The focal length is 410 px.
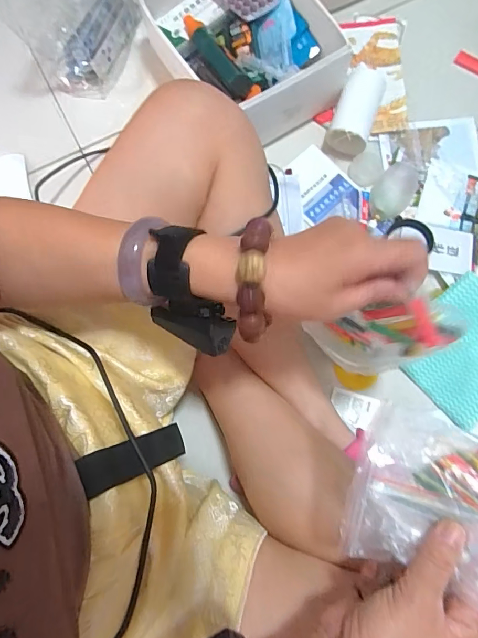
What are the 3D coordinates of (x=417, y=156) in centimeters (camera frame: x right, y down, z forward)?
(25.9, -23.6, 59.5)

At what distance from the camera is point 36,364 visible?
347mm

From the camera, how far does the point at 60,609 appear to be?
229 mm

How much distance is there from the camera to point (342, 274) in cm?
27.0

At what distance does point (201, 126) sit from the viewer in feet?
1.239

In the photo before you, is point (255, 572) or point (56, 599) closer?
point (56, 599)

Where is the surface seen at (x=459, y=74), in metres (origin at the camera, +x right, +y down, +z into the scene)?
(0.338, -0.374, 0.630)

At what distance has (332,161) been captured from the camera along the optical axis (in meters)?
0.604

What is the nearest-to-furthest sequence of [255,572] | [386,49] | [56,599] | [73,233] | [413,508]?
1. [56,599]
2. [413,508]
3. [73,233]
4. [255,572]
5. [386,49]

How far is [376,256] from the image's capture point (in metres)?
0.266

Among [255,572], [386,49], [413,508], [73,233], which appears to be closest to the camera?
[413,508]

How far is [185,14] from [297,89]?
0.736ft

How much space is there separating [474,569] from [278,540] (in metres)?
0.172

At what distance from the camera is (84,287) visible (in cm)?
31.7

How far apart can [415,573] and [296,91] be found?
1.759ft

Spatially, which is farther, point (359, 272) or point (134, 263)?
point (134, 263)

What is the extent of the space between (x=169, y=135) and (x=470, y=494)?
0.373 m

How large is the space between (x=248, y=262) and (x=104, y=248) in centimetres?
11.7

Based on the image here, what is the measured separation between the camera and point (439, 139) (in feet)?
1.979

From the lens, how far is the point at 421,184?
0.592 meters

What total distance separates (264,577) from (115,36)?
0.724 m

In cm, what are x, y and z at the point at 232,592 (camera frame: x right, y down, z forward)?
(-0.5, 23.2, 34.8)

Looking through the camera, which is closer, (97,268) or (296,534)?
(97,268)
